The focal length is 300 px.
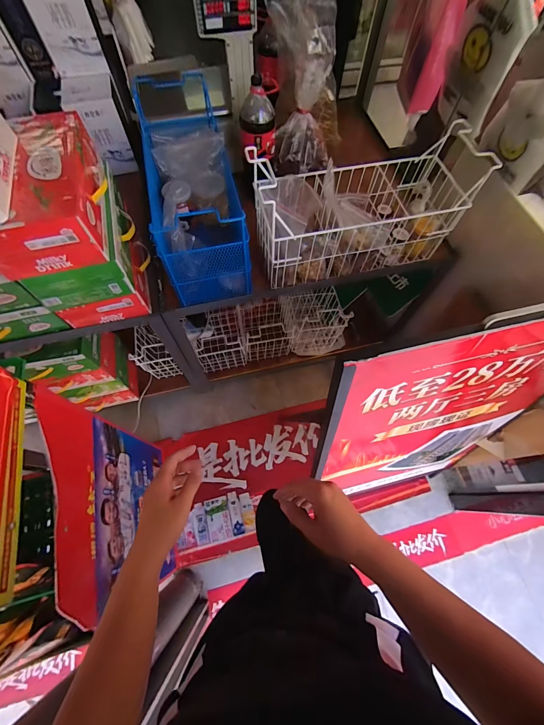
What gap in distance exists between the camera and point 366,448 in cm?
141.1

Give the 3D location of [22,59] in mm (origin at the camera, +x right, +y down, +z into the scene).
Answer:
(-655, -794, 795)

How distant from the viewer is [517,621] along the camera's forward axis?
1158 millimetres

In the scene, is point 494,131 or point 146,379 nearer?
point 494,131

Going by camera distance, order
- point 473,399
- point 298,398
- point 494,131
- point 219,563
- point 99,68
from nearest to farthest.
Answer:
point 473,399, point 494,131, point 99,68, point 219,563, point 298,398

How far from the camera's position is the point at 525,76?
0.663 meters

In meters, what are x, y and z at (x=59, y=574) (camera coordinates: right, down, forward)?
(-0.349, 0.348, 0.498)

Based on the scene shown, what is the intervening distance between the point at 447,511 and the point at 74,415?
4.482ft

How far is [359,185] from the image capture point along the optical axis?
0.839 m

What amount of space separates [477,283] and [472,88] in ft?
1.634

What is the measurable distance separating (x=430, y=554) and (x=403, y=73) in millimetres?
1706

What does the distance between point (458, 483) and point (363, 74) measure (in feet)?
5.449

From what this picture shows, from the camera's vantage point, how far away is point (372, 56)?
110.4cm

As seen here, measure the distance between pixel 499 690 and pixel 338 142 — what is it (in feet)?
4.394

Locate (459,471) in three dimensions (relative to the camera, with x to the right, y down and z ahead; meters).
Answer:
(0.768, 0.447, 1.245)

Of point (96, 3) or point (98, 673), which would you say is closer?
point (98, 673)

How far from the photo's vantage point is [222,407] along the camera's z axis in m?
1.296

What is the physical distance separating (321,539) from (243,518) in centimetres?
87.5

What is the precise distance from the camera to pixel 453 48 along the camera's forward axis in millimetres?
812

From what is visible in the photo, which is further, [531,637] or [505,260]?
[531,637]

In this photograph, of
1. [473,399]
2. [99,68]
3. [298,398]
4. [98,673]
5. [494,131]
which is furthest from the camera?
[298,398]

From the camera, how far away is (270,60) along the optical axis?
967 mm

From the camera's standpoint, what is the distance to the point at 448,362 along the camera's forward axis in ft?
1.597
